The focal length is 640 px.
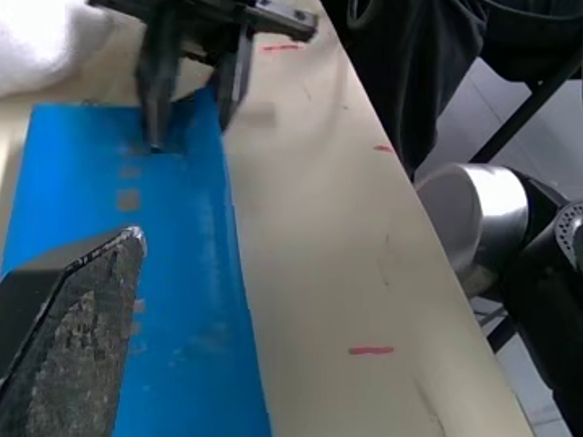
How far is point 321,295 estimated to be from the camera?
249 millimetres

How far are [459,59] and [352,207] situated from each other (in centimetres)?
68.0

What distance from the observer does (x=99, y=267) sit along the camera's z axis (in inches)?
3.29

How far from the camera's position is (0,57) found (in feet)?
0.949

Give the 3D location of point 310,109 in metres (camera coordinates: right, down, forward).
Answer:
(0.010, -0.056, 0.327)

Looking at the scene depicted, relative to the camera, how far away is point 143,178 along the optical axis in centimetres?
25.6

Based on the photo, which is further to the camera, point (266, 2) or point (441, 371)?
point (266, 2)

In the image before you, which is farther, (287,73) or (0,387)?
(287,73)

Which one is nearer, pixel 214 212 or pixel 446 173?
pixel 214 212

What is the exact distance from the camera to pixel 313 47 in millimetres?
361

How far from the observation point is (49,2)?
0.986 feet

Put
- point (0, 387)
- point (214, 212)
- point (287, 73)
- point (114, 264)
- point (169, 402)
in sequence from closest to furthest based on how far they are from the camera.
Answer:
point (0, 387) < point (114, 264) < point (169, 402) < point (214, 212) < point (287, 73)

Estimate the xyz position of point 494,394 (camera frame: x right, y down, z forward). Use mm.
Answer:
(72, 61, 227)

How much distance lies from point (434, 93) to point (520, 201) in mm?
500

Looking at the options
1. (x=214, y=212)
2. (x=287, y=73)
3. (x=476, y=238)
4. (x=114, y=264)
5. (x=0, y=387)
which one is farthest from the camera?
(x=476, y=238)

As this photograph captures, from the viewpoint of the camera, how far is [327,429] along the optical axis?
214 mm

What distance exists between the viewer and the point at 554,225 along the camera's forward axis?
378 mm

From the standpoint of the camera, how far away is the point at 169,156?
10.40 inches

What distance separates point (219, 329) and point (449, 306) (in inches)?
3.64

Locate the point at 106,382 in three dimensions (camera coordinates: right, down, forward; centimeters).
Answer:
(-2.4, 2.1, 8.5)

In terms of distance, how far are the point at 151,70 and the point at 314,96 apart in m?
0.095

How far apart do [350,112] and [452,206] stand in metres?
0.153
